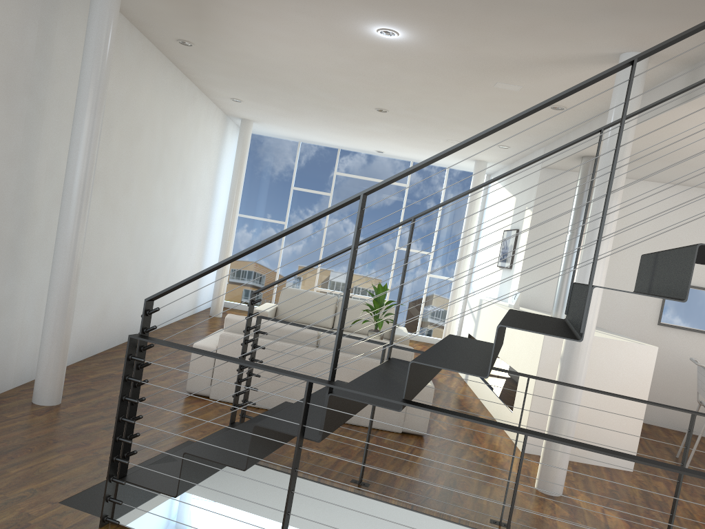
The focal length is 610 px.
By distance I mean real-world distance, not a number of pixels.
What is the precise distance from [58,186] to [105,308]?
4.25ft

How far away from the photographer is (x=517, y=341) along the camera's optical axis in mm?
4568

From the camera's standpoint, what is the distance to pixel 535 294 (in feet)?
19.4

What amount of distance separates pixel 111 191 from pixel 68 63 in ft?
3.54

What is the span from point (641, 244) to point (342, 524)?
410 centimetres

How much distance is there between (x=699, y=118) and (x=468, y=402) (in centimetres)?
281

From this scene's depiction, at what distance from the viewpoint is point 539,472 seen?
338cm

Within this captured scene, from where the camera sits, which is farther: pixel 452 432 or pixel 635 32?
pixel 452 432

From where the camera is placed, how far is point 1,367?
337 centimetres

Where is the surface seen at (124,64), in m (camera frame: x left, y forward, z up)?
(1.59, 4.26, 1.51)

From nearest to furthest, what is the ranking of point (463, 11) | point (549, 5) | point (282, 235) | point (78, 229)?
point (282, 235), point (549, 5), point (463, 11), point (78, 229)

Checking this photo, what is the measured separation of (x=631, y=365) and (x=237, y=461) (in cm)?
289

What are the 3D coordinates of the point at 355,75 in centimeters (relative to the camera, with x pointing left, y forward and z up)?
(-2, 456, 153)

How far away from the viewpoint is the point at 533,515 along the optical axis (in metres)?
3.01

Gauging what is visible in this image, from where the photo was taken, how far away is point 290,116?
659cm

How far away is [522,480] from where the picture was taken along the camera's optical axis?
3.49m

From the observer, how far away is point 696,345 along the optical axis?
18.1 feet

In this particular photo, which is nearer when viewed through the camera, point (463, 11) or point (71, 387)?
point (463, 11)

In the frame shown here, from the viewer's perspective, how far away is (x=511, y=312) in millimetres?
2505

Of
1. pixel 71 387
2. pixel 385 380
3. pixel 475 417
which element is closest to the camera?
pixel 475 417

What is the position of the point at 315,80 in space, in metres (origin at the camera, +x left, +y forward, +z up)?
(0.30, 4.93, 1.61)

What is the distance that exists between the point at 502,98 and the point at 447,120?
107cm

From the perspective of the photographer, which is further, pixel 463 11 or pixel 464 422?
pixel 464 422
